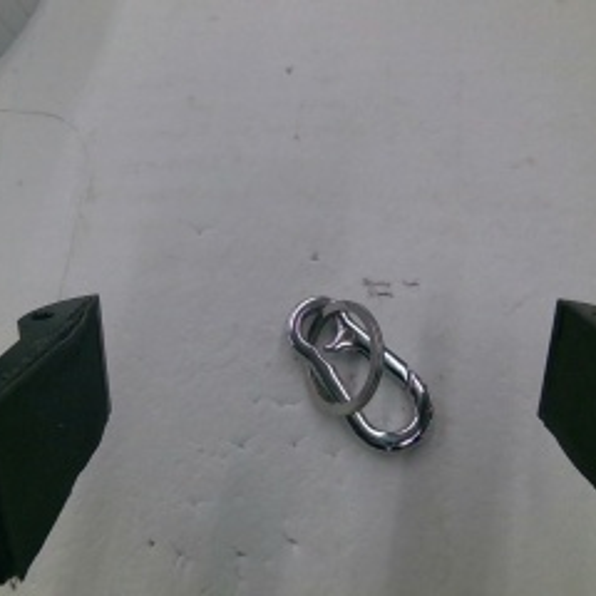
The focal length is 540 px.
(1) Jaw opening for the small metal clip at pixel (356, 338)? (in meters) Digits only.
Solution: 0.024
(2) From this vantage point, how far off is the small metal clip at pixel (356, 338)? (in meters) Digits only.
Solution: 0.153
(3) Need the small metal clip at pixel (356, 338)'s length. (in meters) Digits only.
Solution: 0.049
